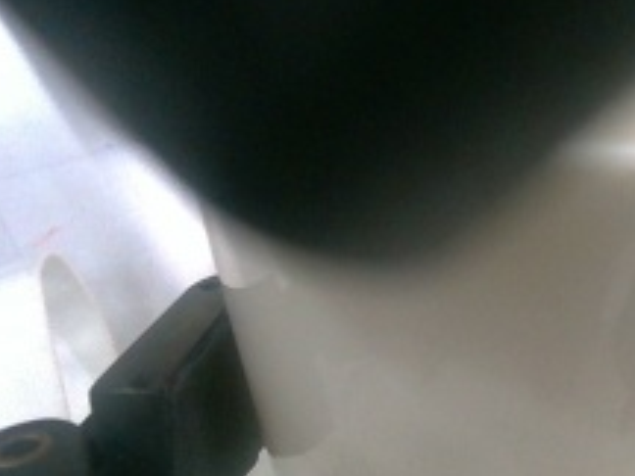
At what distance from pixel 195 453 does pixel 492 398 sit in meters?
0.036

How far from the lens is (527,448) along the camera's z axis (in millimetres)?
62

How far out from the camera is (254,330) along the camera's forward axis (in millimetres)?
76

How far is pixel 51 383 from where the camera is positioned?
0.163 m

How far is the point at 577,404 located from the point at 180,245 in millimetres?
217

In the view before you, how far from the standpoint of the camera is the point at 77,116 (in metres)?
0.311

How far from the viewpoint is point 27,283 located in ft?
0.596

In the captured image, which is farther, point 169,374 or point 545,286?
point 169,374

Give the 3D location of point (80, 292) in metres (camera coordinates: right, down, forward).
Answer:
(-0.082, 0.020, 0.244)

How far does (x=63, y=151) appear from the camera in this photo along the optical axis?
295 millimetres

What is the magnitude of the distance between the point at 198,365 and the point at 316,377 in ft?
0.048

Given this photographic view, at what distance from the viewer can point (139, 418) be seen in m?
0.071

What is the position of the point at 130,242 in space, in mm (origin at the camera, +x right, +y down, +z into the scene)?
(-70, 2, 261)

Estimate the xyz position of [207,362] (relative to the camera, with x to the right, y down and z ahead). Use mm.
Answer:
(-12, 15, 77)

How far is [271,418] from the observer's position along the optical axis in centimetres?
8.3

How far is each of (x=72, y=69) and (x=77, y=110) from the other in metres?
0.034

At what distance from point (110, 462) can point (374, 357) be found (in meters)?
0.033

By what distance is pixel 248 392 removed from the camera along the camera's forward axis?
0.284 ft

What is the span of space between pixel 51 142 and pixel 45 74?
50 mm

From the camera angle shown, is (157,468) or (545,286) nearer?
(545,286)
